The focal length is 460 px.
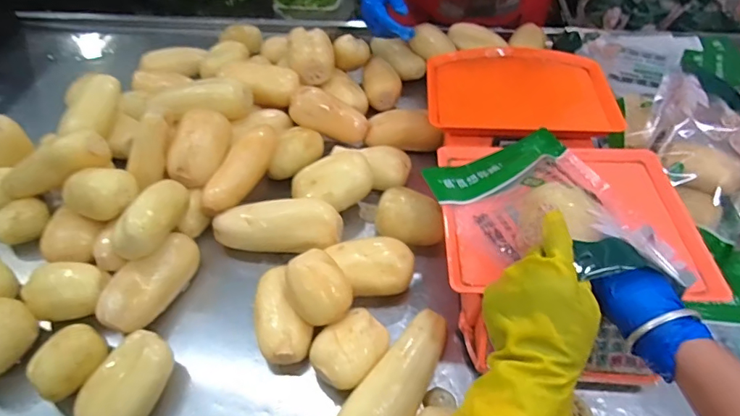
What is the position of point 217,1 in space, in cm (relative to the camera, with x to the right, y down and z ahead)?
(-55.5, -75.2, 164.6)

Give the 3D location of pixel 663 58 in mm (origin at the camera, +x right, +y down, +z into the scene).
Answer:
(572, -292, 912)

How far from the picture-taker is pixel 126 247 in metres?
0.570

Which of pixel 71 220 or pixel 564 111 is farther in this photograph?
pixel 564 111

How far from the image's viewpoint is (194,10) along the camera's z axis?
167.1 centimetres

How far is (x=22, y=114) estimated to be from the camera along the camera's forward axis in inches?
35.89

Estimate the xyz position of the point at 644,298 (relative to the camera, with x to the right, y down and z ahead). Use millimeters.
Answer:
(233, 76, 400)

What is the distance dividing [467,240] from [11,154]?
28.41 inches

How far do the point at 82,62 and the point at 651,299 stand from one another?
1141mm

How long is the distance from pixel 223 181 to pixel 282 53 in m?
0.357

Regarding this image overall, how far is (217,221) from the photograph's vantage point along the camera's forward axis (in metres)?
0.655

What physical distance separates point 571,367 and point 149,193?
1.737 ft

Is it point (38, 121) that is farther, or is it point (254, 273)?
point (38, 121)

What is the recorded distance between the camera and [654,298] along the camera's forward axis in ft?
1.301

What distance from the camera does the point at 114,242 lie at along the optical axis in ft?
1.879

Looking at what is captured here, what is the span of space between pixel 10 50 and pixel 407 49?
0.866 m

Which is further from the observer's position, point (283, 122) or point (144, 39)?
point (144, 39)

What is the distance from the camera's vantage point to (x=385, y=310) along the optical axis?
2.086 feet

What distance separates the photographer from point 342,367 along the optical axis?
0.530m

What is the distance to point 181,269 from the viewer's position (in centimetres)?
62.4

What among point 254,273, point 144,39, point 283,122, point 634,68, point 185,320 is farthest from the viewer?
point 144,39

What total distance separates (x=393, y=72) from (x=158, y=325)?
57.4 cm

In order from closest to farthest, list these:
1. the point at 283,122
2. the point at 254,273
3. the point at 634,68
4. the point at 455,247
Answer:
1. the point at 455,247
2. the point at 254,273
3. the point at 283,122
4. the point at 634,68
